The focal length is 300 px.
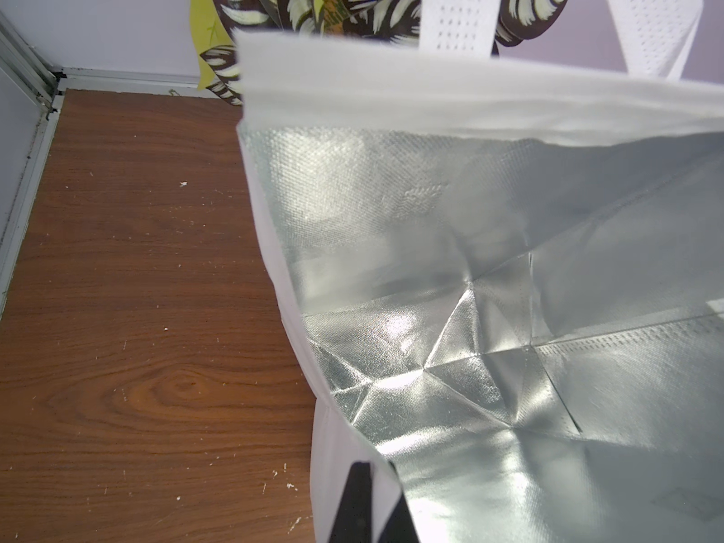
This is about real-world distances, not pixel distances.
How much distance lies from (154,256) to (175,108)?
21.5cm

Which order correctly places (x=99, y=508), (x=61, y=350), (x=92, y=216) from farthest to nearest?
(x=92, y=216)
(x=61, y=350)
(x=99, y=508)

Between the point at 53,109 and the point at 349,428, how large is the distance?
583mm

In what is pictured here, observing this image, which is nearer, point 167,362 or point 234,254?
point 167,362

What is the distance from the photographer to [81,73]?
0.457 meters

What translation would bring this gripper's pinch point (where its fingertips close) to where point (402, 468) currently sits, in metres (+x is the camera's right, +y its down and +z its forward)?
(0.036, 0.117, 0.184)

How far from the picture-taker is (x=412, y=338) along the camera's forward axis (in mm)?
326

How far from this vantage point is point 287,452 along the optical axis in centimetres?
30.1

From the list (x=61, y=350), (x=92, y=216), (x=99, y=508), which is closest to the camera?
(x=99, y=508)

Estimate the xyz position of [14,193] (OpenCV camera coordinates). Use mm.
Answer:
(-411, -85, 384)

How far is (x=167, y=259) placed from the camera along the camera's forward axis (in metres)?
0.367

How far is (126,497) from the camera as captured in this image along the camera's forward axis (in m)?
0.276

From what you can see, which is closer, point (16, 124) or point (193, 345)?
point (193, 345)

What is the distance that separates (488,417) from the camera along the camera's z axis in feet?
0.994

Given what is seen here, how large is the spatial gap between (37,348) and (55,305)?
1.72 inches

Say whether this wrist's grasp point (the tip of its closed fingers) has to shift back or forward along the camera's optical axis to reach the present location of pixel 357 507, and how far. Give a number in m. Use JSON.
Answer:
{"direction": "back", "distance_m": 0.025}

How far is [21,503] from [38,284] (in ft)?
0.658

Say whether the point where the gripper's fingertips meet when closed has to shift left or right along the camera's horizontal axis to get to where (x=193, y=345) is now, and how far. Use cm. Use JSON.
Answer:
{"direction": "left", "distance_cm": 18.6}

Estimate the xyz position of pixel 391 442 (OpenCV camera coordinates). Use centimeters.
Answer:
(2.9, 15.6, 28.3)

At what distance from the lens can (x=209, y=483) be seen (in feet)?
0.936

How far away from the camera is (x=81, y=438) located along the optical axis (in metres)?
0.290

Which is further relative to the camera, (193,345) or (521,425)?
(193,345)

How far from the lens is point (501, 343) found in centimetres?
31.7

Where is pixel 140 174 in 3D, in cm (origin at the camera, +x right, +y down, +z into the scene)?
(-28.0, -11.3, 40.7)

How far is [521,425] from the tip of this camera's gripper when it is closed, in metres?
0.266

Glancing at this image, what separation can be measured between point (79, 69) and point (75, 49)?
0.080ft

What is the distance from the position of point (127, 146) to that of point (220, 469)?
1.292 feet
